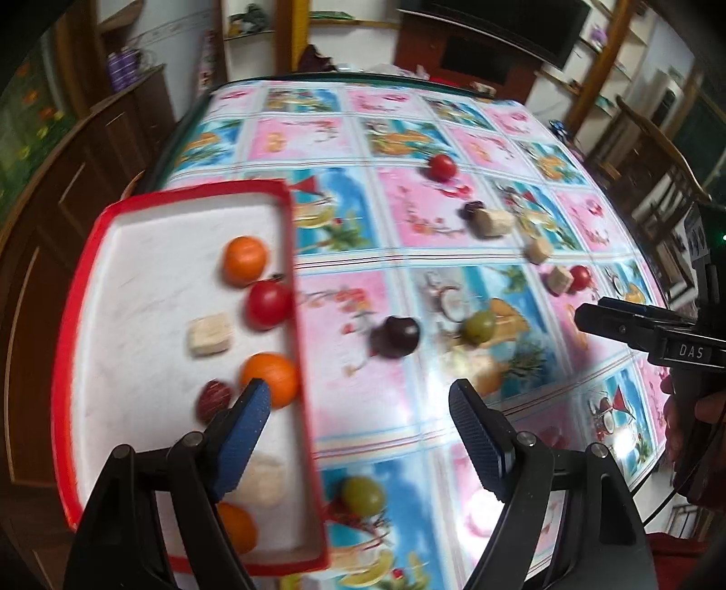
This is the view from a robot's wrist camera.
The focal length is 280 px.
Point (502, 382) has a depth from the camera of 0.196 metres.
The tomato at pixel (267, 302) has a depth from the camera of 0.175 metres.
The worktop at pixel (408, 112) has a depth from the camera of 0.389 metres.
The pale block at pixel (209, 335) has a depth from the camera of 0.161 metres.
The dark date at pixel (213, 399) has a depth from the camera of 0.149 metres.
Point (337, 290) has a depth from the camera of 0.217 metres.
